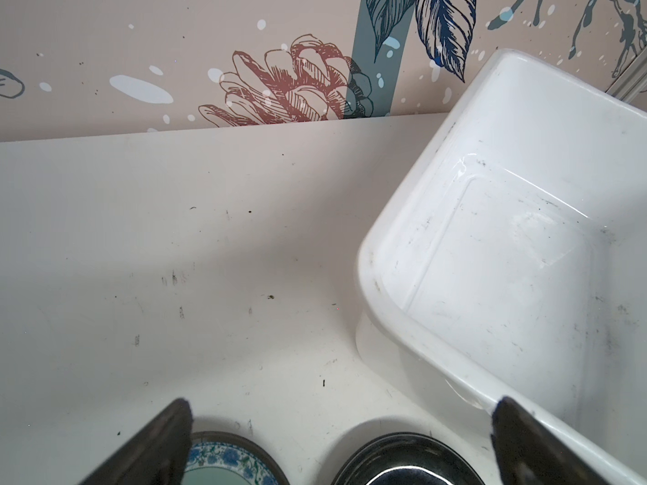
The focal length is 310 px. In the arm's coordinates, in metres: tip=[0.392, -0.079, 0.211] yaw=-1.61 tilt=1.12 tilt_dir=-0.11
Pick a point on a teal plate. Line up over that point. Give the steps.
Teal plate: pixel (235, 483)
Where the gripper would land: (298, 459)
Gap right in the image ≈ -0.046 m
Gap up in the image ≈ -0.014 m
Image right, in the arm's axes = (cos(yaw), sin(yaw)) = (cos(-1.61), sin(-1.61)) = (-0.039, -0.999)
Image up, in the arm's axes = (-sin(yaw), cos(yaw)) = (0.999, -0.039)
Move = gap right × image right + gap up × image up = -0.046 × (-0.039, -0.999) + (-0.014) × (0.999, -0.039) = (-0.012, 0.046) m
New position = tip + move = (0.392, -0.079) + (-0.012, 0.046) = (0.380, -0.033) m
Length of the move = √((-0.012)² + 0.046²) = 0.048 m
Lined up before moving (within 0.02 m)? 0.048 ≥ 0.02, so no
